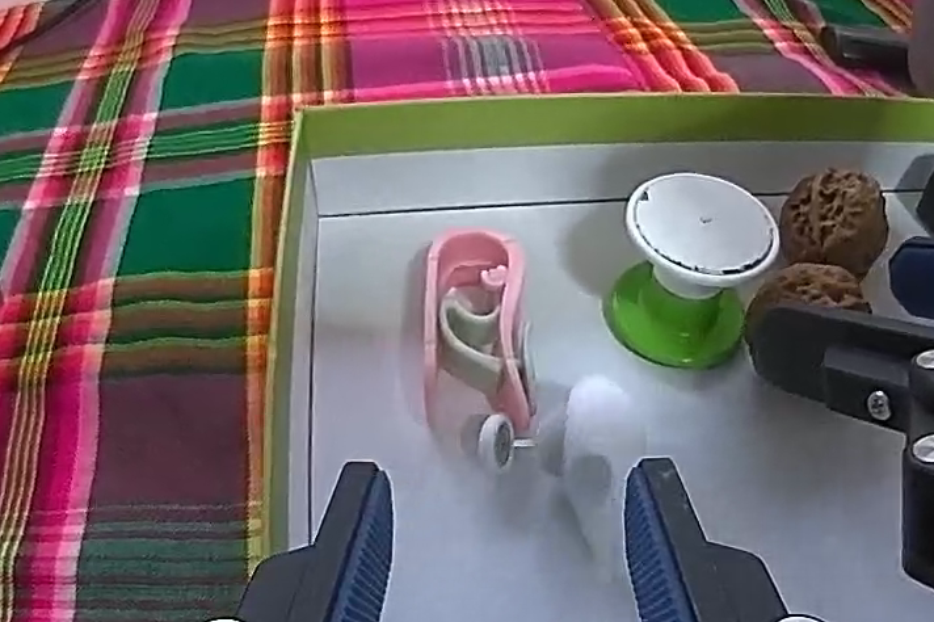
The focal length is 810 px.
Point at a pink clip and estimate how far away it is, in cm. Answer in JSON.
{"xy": [474, 341], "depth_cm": 16.9}
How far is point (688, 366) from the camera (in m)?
0.180
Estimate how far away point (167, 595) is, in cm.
13.7
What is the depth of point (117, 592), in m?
0.137
